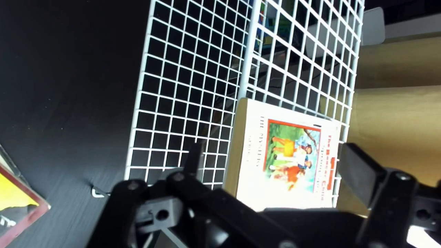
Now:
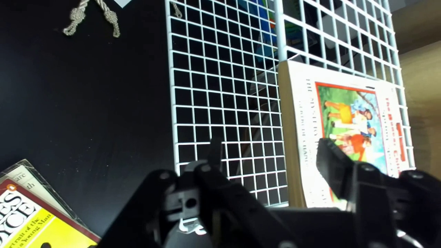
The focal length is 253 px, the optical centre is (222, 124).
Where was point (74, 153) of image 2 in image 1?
[29, 110]
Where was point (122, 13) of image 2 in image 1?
out of view
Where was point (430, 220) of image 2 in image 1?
on the gripper
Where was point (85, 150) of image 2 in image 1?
[40, 110]
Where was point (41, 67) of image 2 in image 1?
[5, 12]
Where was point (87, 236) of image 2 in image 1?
[28, 195]
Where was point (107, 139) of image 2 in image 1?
[67, 102]
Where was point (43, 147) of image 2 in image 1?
out of view
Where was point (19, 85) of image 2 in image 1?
out of view
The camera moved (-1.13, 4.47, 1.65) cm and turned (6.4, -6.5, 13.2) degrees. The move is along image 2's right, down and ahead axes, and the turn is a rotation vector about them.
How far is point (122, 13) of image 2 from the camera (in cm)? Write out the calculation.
In image 1: out of view, so can't triangulate
Depth ~ 52.7 cm
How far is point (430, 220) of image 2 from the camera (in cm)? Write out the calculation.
In image 1: it moves with the camera, so can't triangulate
Depth ~ 10.8 cm
